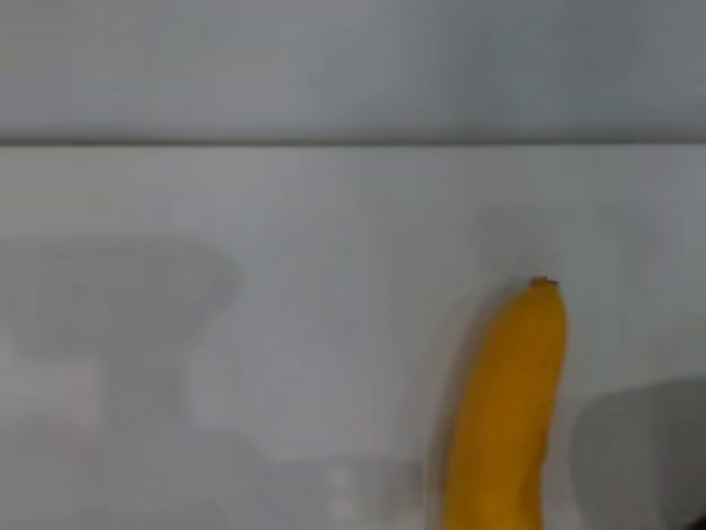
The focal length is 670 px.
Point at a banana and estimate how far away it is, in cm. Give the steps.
Position in the image: (507, 410)
Edge pixels: (459, 399), (553, 411)
Size in pixels = sqrt((553 - 459)^2 + (411 - 399)^2) = 95 px
Physical size: about 4.2 cm
Distance = focal length * physical size / size in pixels = 670 * 4.2 / 95 = 29.6 cm
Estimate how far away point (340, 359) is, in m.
0.31
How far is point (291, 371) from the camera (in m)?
0.30
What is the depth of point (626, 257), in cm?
37.7
